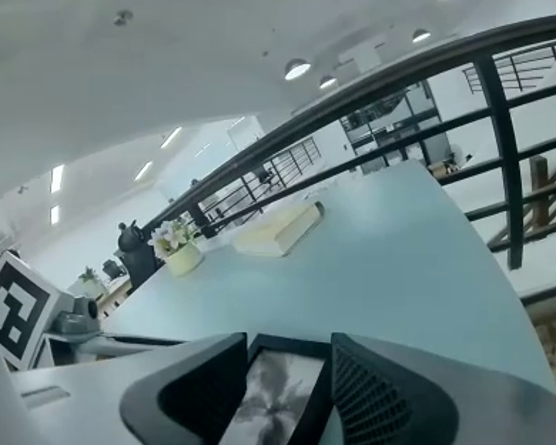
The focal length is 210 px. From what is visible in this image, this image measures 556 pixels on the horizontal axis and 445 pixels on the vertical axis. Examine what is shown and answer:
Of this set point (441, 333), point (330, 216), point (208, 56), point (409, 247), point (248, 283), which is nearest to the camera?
point (441, 333)

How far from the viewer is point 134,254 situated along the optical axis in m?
1.379

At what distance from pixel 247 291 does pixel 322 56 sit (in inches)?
244.02

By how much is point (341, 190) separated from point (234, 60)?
4222 millimetres

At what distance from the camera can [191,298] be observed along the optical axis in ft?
1.540

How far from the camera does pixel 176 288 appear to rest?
0.598 metres

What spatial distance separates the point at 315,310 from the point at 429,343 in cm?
13.1

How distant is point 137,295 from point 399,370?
39.34 inches

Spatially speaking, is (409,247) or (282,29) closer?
(409,247)

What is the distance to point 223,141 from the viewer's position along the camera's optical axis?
18.008ft

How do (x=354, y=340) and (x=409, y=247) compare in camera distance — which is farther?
(x=409, y=247)

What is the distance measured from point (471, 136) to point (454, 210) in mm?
6323

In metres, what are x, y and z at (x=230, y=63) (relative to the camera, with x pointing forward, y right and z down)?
(3.473, -0.917, -2.947)

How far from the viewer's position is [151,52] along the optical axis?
87.93 inches

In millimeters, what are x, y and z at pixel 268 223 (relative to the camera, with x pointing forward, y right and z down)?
(512, -22, 2)

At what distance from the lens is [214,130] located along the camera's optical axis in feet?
17.936

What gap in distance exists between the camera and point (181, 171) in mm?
6145

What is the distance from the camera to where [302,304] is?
26.1 cm

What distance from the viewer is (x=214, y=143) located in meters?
5.575

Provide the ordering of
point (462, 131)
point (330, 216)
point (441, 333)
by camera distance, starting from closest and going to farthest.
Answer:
point (441, 333) < point (330, 216) < point (462, 131)

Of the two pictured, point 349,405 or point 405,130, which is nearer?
point 349,405

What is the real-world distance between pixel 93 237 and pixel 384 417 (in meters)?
7.034

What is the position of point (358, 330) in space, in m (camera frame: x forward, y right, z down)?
(0.181, 0.075, 0.102)
